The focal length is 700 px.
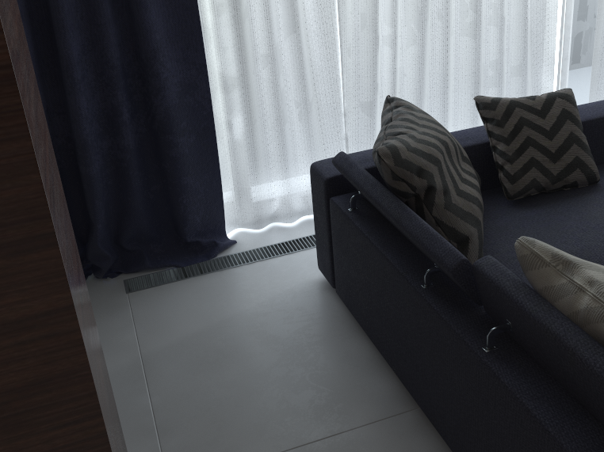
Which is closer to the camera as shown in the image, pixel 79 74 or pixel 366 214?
pixel 366 214

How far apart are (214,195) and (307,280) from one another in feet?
1.90

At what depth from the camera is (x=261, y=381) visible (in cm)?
231

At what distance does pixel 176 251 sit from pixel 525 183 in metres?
1.48

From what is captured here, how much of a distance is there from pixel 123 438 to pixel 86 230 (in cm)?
127

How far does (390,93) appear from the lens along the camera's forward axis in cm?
314

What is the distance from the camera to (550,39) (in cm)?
330

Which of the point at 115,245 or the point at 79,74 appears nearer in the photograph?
the point at 79,74

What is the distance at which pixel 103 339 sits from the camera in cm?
259

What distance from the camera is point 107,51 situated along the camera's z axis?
259 centimetres

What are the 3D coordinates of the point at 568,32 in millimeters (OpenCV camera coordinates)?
(1320, -956, 3412)

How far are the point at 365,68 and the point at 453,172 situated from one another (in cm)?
102

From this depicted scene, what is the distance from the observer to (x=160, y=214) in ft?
9.92

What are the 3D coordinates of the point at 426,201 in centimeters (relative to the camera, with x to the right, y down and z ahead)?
(37, -7, 210)

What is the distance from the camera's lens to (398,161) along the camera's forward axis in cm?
203

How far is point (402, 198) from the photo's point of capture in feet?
6.92

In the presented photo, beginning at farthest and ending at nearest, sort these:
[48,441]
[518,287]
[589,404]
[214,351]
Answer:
[214,351] > [518,287] > [589,404] > [48,441]

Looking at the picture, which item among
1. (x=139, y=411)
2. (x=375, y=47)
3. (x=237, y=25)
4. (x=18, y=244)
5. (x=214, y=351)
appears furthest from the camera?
(x=375, y=47)

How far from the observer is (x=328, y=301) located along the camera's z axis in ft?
8.80

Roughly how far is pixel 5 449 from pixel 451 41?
255 cm

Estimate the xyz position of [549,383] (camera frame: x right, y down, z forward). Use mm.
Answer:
(539, 342, 1554)

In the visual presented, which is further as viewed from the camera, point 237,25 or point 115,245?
point 115,245

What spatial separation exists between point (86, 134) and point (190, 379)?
1017mm
